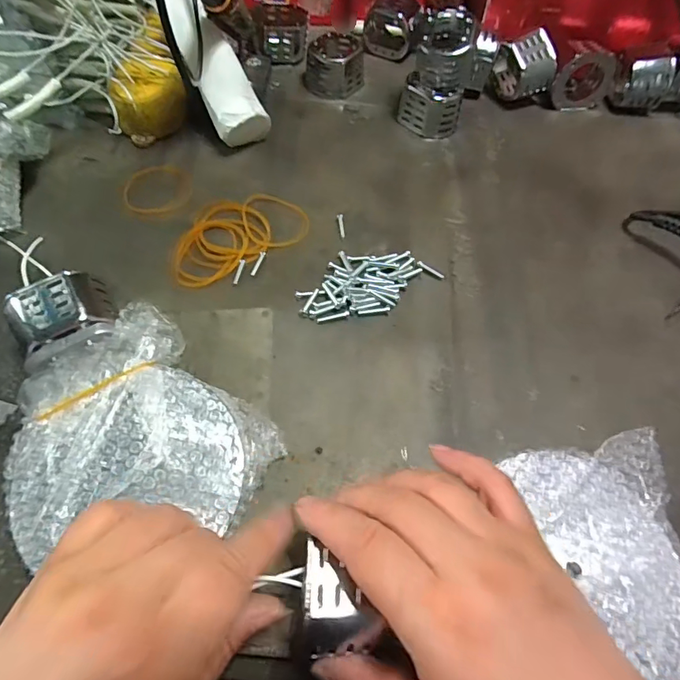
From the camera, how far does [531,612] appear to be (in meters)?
0.163

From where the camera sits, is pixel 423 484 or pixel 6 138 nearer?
pixel 423 484

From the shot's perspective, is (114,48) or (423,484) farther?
(114,48)

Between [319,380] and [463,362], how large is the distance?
0.314ft

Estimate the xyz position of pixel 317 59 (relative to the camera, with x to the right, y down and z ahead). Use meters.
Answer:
(-0.022, -0.272, 0.448)

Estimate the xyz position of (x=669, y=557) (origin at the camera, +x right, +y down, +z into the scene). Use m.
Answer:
(0.167, 0.110, 0.234)

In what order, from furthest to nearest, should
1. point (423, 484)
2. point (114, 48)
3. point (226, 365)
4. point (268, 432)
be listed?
point (114, 48) → point (226, 365) → point (268, 432) → point (423, 484)

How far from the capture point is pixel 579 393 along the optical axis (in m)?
0.300

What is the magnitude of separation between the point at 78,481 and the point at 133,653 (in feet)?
0.387

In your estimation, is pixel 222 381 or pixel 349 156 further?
pixel 349 156

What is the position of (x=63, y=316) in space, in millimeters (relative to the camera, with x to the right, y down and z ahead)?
(-156, -14, 261)

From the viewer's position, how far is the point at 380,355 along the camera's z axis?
309 millimetres

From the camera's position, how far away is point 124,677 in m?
0.145

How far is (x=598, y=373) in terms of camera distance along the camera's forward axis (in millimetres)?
310

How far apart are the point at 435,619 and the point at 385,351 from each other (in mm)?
175

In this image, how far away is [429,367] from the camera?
30.1cm

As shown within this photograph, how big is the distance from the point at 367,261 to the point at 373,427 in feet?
0.421

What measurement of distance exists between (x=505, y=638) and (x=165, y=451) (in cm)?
17.1

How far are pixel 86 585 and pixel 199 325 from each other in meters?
0.175

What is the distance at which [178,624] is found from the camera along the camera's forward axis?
6.24 inches

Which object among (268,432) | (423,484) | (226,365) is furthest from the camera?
(226,365)

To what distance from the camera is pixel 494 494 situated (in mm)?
211

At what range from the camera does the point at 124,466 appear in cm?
24.4
